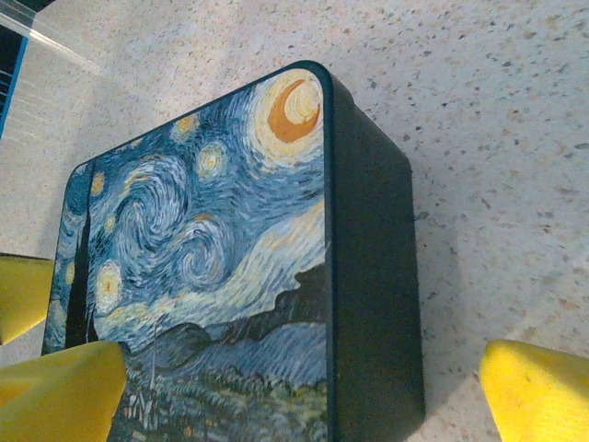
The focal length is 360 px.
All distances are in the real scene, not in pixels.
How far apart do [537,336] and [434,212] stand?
59mm

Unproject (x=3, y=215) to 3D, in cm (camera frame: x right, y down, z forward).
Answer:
(-42.0, -1.3, 51.1)

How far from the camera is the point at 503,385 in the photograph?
8.4 centimetres

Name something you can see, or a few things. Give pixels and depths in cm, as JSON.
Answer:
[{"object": "tin", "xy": [212, 258], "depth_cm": 12.0}]

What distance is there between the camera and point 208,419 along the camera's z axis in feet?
0.355

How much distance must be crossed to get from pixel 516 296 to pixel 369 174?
7.2 centimetres

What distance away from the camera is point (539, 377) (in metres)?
0.072

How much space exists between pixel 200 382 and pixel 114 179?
106 mm

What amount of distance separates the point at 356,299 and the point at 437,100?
0.109m

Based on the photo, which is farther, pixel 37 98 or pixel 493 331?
pixel 37 98

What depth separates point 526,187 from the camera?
0.135 meters

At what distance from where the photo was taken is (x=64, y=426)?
73 millimetres

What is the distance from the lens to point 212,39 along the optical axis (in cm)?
27.8

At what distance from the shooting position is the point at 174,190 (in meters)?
0.138

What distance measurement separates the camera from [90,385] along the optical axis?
0.081 metres

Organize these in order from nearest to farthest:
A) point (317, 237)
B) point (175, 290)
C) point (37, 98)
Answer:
point (317, 237) < point (175, 290) < point (37, 98)

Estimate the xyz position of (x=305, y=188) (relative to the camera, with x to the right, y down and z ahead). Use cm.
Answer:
(0.3, -1.0, 10.2)

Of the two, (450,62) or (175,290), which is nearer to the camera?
(175,290)
